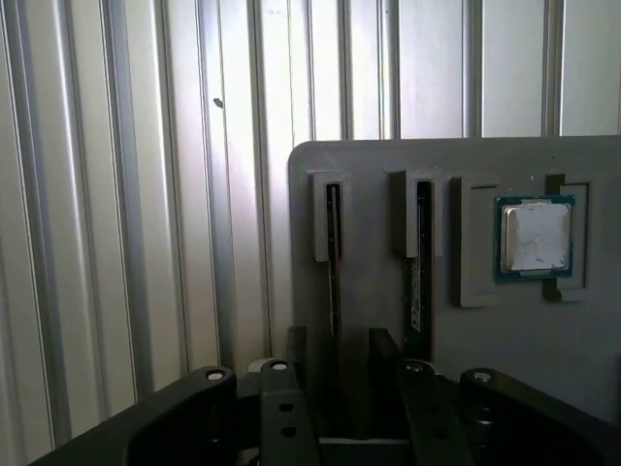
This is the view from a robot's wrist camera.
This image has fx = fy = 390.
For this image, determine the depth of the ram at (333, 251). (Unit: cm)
16 centimetres
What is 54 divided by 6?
It's 9
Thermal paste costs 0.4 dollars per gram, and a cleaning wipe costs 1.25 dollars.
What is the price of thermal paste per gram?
Thermal paste costs 0.4 dollars per gram.
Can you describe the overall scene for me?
A grey plate with raised holders lies on a ribbed, silvery metallic surface. A square chip with a metal top sits in one holder, and there are narrow upright slots beside it. Black gripper parts reach in from the bottom edge.
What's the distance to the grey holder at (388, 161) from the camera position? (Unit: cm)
17 centimetres
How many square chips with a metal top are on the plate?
Just one
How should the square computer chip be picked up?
Hold it gently by its edges and avoid touching the contacts underneath.
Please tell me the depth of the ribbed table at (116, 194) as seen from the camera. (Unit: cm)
17 centimetres
